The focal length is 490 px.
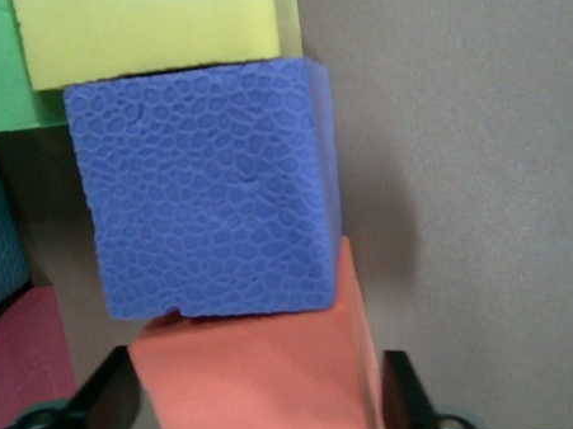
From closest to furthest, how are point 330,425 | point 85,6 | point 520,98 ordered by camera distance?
1. point 85,6
2. point 330,425
3. point 520,98

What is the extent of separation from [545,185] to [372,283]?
0.067 m

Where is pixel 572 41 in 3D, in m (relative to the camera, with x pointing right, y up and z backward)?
(0.089, 0.054, -0.149)

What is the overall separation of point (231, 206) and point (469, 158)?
9.0 cm

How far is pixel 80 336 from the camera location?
19.8cm

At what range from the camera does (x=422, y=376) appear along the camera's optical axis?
18.5 centimetres

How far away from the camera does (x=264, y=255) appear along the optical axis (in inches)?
4.57

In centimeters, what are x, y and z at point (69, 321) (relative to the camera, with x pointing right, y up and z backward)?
(-8.6, -4.2, -19.6)

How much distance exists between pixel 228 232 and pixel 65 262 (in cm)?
10.4

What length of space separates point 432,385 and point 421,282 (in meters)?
0.042

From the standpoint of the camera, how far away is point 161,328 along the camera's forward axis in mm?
130

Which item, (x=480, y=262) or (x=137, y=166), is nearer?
(x=137, y=166)

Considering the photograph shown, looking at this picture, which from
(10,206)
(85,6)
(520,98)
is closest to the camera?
(85,6)

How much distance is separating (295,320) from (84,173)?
61 millimetres

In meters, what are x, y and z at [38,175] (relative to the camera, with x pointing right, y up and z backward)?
(-0.092, 0.014, -0.182)

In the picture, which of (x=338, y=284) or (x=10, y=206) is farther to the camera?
(x=10, y=206)

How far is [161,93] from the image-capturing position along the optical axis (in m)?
0.108

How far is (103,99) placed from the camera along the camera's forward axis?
110mm

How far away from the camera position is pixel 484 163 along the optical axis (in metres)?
0.162

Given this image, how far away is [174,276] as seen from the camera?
12.0 centimetres

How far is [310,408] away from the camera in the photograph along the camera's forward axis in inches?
5.06

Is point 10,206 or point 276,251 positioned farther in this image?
point 10,206

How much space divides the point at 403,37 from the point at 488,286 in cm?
9.1
